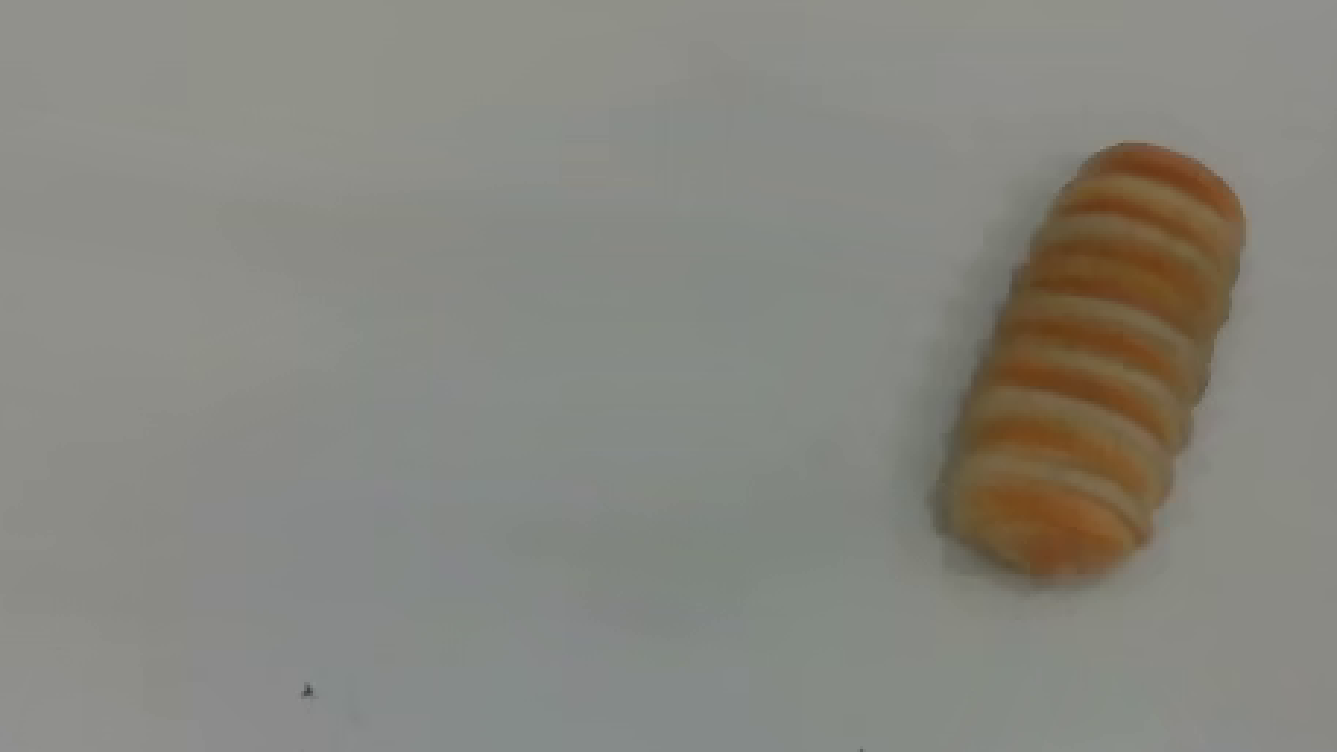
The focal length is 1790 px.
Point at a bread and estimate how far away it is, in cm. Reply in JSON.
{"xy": [1095, 358], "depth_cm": 51.3}
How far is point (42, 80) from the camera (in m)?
0.558
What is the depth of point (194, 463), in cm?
51.5
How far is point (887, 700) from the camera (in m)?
0.509
